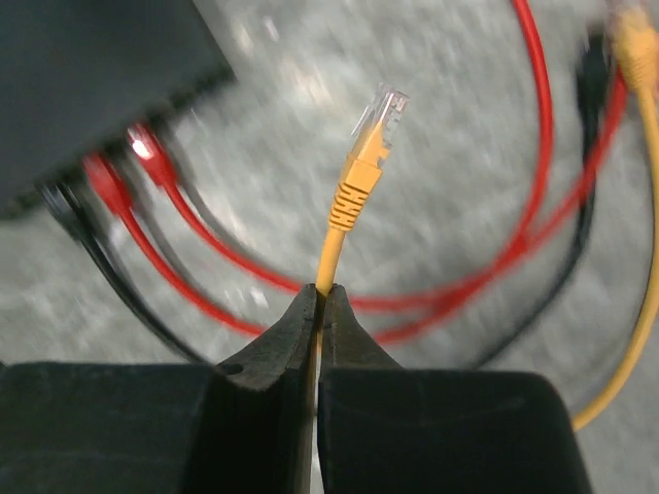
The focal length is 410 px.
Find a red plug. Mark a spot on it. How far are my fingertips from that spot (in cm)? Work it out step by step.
Where the fingertips would meet: at (322, 295), depth ≈ 14.9 cm
Red plug: at (154, 160), depth ≈ 20.5 cm
Ahead = object depth - fingertip depth = 20.5 - 14.9 = 5.6 cm
Right of the fingertips ≈ -8.7 cm
Down from the fingertips ≈ -6.2 cm
Total distance = √(ahead² + right² + down²) = √(5.6² + (-8.7)² + (-6.2)²) = 12.1 cm
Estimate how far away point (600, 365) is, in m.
0.218
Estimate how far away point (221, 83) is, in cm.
21.2
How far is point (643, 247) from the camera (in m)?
0.207
